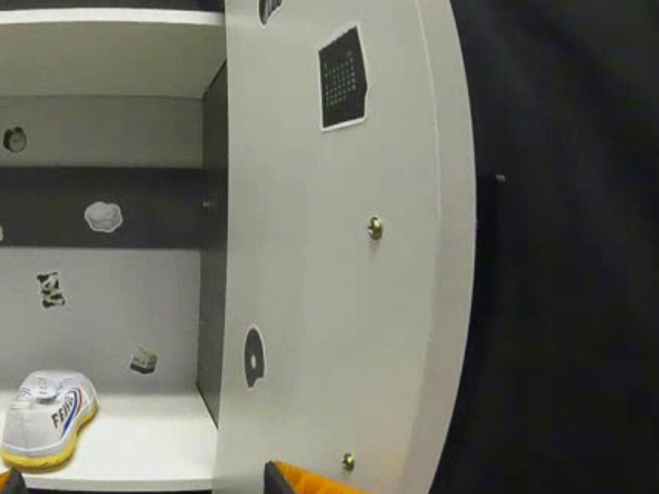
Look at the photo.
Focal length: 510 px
1. How far back from the lens is the spot at pixel (330, 59)? A rough figure will do.
0.20 m.
2. Relative to the camera, is the spot at pixel (297, 54) nearer than the spot at pixel (219, 487)? True or false?
True.
3. What's the range from the camera to the spot at pixel (257, 254)? A rough figure will do.
0.30 m.
4. Less than 0.4 m from the camera: is that where the spot at pixel (314, 282) is? True or false?
True.
